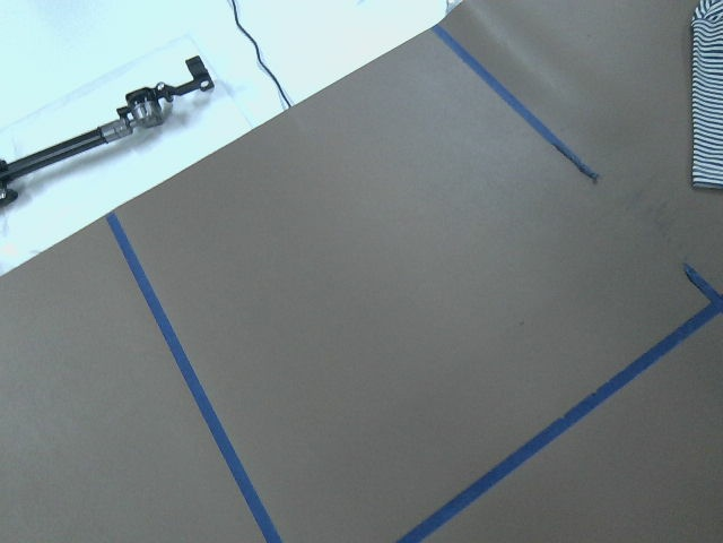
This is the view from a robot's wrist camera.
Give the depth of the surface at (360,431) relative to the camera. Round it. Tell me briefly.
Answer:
Estimated at 42 cm.
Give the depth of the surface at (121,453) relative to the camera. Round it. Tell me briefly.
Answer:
Estimated at 44 cm.
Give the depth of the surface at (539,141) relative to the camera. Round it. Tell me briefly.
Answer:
Estimated at 52 cm.
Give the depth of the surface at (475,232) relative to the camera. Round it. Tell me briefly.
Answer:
Estimated at 48 cm.
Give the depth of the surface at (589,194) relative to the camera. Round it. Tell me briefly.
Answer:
Estimated at 49 cm.
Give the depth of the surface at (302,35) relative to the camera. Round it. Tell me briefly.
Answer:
Estimated at 75 cm.
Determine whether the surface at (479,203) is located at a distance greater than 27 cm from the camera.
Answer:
yes
